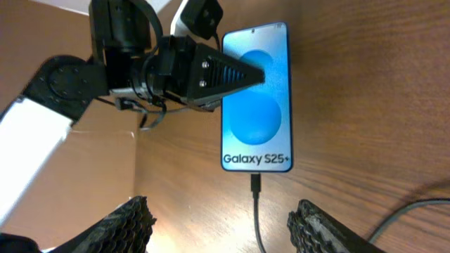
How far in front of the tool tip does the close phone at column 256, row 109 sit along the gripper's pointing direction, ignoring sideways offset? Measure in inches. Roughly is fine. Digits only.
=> 6
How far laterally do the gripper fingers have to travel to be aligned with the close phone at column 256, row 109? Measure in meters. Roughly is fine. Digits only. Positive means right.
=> +0.03
